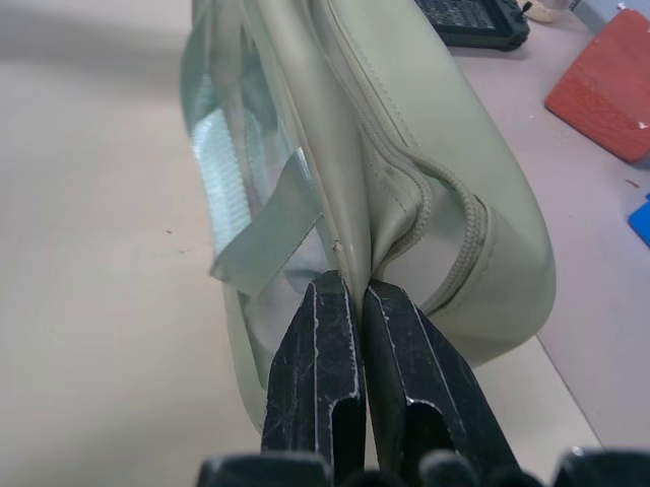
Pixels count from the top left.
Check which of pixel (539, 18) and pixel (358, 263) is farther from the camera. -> Pixel (539, 18)
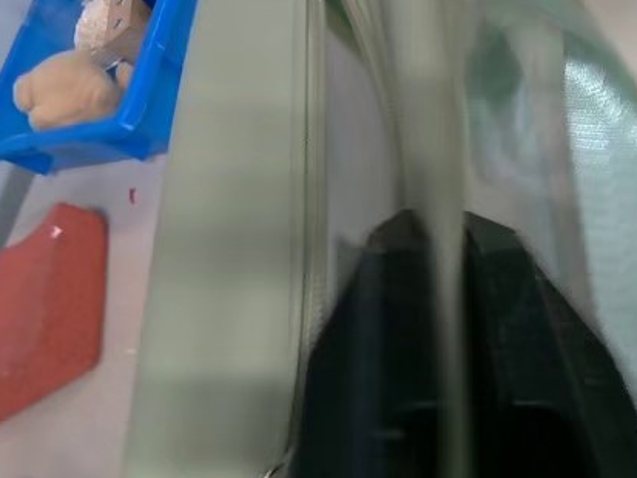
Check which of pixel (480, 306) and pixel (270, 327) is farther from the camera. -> Pixel (270, 327)
